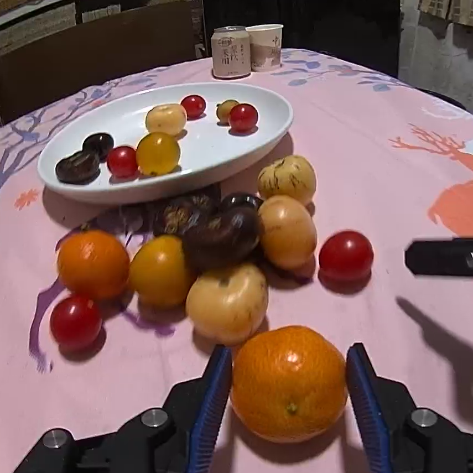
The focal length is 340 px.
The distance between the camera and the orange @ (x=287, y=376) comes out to 11.4 cm.
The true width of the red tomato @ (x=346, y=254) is 3.1 cm.
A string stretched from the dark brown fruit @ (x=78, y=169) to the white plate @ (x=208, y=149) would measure 12.1 cm.
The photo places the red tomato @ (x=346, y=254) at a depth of 18.4 cm.
